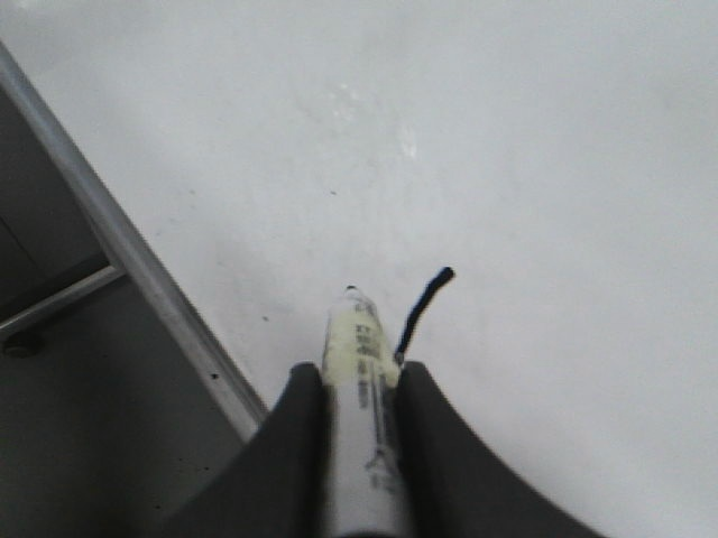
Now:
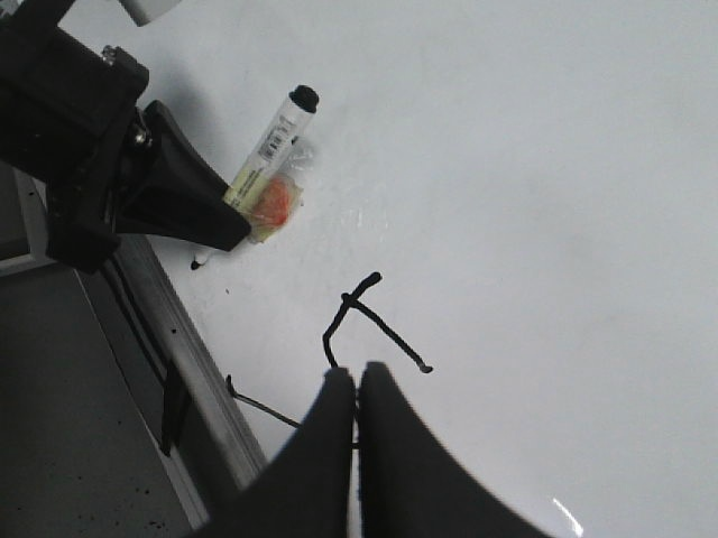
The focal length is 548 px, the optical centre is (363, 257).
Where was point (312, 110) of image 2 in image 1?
moved
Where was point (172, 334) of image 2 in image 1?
[212, 380]
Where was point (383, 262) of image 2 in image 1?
[452, 252]
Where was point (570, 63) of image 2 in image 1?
out of view
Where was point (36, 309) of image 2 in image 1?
[127, 317]
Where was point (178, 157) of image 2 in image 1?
moved
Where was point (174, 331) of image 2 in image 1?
[214, 376]
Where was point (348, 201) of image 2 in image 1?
[389, 175]
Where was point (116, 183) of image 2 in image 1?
moved
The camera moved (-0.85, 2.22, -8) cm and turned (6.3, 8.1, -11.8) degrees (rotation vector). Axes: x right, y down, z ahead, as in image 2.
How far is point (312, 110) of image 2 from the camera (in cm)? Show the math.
In image 1: it moved, so can't triangulate
Estimated depth ≈ 29.7 cm
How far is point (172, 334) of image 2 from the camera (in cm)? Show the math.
In image 1: (212, 380)
Lens distortion: small
Without the rotation = (212, 380) rotated by (-6.3, -8.1, 11.8) degrees = (88, 408)
Shift in x = 88 - 172 = -84 px
Pixels from centre = 88 - 363 = -275 px
Depth = (focal length × move right - pixels from centre × move ahead) / shift = (548 × (-0.85) - (-275) × (-8)) / (-84) = (-465.8 - 2200) / (-84) = -2665.8 / (-84) = 31.7 cm
